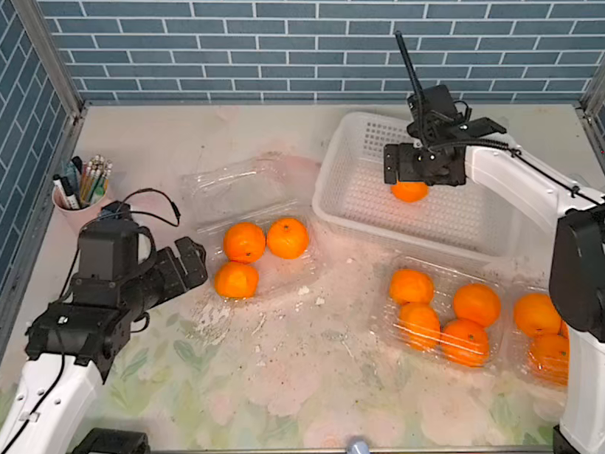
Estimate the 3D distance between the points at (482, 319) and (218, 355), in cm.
43.0
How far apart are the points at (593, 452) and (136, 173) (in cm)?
89.2
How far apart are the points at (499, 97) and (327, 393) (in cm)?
77.9
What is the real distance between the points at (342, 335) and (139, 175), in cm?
51.7
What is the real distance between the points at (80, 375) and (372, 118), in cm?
70.7
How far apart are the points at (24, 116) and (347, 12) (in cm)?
66.8
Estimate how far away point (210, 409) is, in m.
0.825
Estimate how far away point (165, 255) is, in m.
0.705
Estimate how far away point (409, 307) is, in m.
0.864
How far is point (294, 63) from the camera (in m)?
1.179
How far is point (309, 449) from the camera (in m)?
0.797
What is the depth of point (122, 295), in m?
0.623
